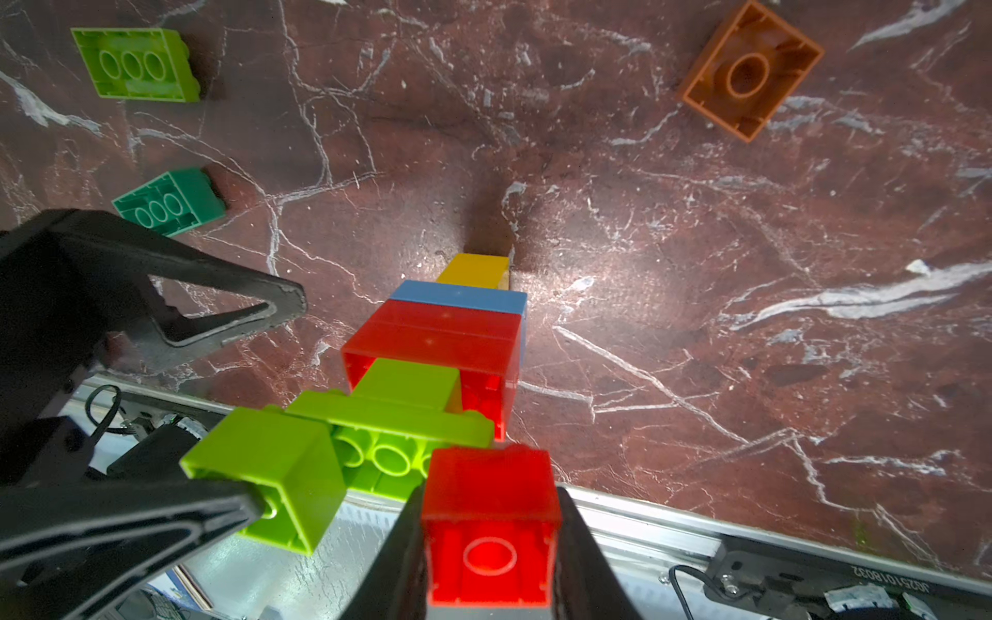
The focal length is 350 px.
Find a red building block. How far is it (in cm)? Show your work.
Position in the image: (491, 515)
Edge pixels: (421, 525), (560, 525)
Span in pixels = 560 − 421 = 139 px
True span ≈ 3.1 cm
Distance = focal length × true span ÷ span in pixels = 350 × 3.1 ÷ 139 = 7.8 cm
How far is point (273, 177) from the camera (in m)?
0.221
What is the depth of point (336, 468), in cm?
10.9
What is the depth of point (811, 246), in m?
0.168
